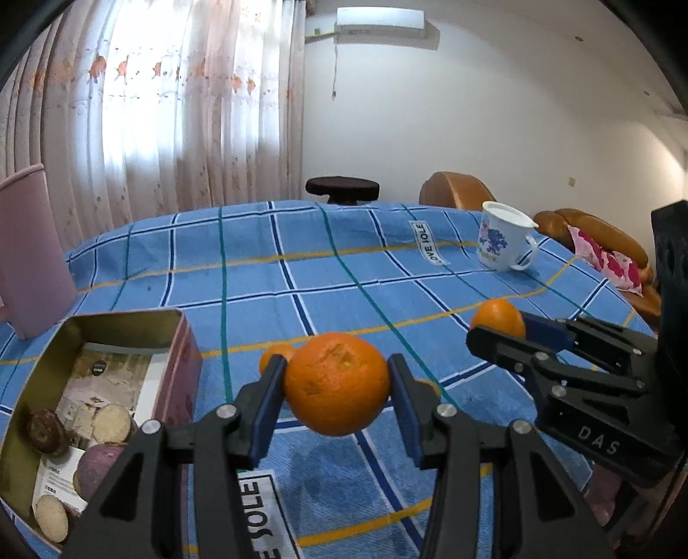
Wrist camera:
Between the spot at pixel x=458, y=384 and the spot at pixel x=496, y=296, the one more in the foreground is the spot at pixel x=458, y=384.
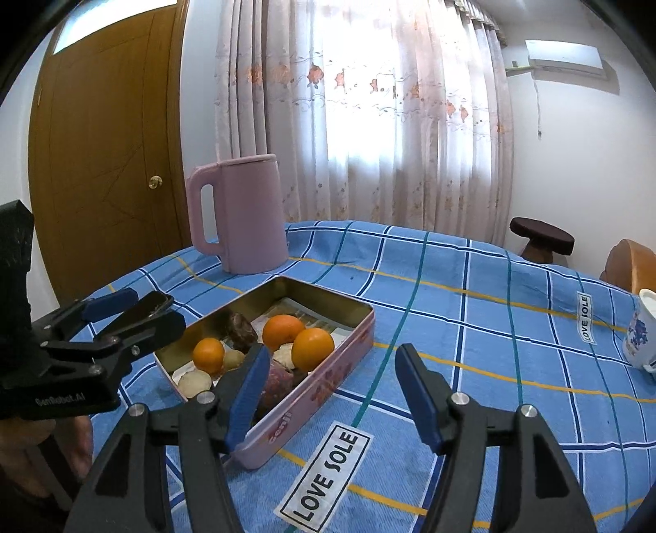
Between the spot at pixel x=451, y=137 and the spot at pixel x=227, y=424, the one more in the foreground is the spot at pixel x=227, y=424.
